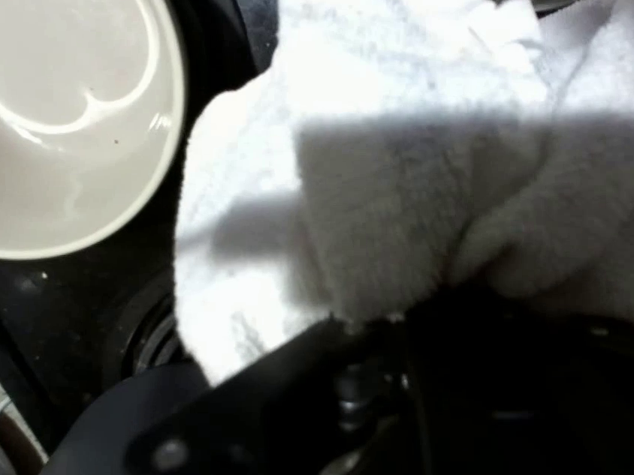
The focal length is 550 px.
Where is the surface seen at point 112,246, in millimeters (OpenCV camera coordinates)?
(-122, 5, 333)

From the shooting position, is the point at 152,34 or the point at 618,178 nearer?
the point at 618,178

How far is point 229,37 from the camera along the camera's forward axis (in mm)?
283

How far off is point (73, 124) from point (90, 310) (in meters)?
0.121

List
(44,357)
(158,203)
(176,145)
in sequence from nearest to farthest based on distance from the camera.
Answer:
1. (176,145)
2. (158,203)
3. (44,357)

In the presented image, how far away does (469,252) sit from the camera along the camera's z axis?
12.2 centimetres

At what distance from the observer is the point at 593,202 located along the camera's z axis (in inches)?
4.45

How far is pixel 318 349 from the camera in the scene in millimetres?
112

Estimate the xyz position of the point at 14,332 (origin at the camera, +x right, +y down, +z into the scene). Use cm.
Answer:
(-19.2, 6.0, 35.8)

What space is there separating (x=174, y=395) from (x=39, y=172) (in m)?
0.135

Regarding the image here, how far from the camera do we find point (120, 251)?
33.3cm

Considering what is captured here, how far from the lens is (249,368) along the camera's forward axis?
107mm

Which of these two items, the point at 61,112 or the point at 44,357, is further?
the point at 44,357

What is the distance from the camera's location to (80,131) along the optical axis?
0.292 meters

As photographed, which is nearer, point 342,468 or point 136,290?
point 342,468

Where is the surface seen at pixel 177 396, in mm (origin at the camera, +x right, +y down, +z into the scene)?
(-74, 84, 296)

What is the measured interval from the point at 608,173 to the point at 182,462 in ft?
0.321

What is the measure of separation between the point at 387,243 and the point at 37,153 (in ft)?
0.783

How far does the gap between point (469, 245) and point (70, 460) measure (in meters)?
0.247

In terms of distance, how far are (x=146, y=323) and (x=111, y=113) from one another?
5.20 inches

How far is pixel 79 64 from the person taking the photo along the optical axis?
280 millimetres

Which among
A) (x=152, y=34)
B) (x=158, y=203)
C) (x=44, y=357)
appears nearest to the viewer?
(x=152, y=34)

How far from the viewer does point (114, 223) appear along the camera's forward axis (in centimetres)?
23.2
